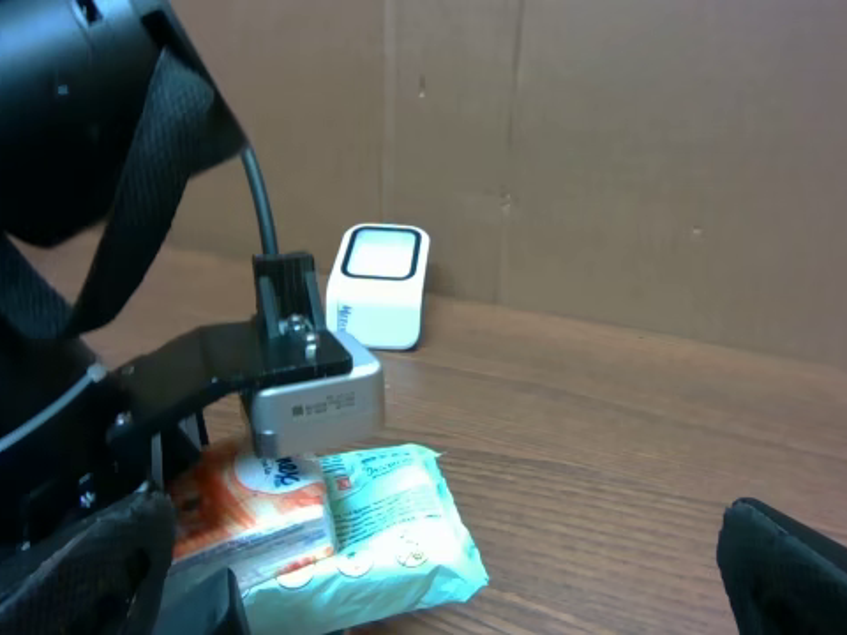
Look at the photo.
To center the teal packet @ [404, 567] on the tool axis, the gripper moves one centimetre to the left and eight centimetres down.
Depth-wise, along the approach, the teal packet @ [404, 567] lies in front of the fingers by six centimetres.
